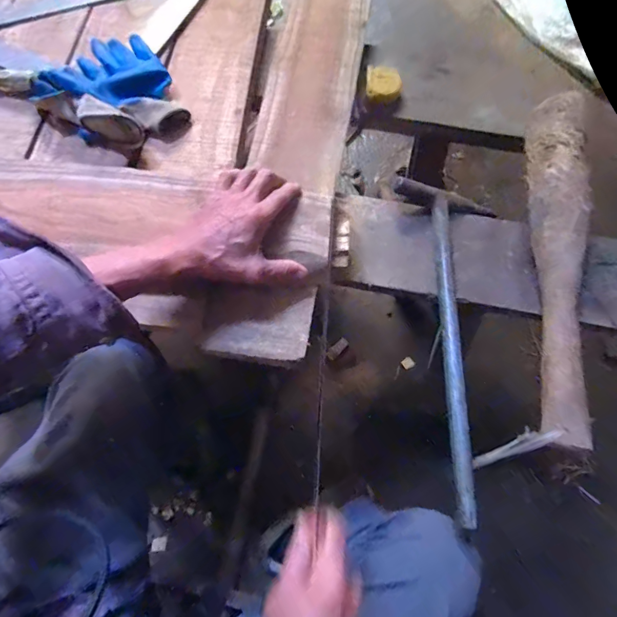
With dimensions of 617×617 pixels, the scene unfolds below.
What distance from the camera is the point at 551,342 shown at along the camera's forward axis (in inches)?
17.51

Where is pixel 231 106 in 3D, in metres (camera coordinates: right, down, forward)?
(-0.111, -0.291, 0.553)

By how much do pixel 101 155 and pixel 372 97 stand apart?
0.411 m

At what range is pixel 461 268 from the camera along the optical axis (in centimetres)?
51.6

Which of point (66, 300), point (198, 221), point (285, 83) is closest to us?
point (66, 300)

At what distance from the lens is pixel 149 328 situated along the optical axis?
458 mm

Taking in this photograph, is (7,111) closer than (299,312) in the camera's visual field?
No

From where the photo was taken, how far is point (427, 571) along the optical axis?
1.266 feet

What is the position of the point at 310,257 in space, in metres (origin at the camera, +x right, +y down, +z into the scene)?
(0.003, -0.059, 0.442)

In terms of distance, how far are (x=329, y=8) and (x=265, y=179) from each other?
389 mm

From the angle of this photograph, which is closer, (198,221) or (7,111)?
(198,221)

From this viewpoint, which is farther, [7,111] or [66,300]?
[7,111]

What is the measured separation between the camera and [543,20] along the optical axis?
1343 mm

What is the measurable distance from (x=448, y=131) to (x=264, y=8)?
35.7cm

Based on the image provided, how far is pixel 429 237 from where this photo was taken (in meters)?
0.517

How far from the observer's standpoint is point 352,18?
0.612 m

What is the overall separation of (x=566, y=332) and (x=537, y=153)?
255 mm

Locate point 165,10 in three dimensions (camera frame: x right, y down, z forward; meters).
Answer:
(-0.225, -0.470, 0.605)

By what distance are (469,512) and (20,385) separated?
19.67 inches

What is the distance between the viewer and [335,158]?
54.3 centimetres

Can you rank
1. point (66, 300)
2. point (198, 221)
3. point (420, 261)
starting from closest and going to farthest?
point (66, 300) < point (198, 221) < point (420, 261)

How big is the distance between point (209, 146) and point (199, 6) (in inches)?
10.57

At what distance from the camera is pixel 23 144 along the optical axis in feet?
1.721
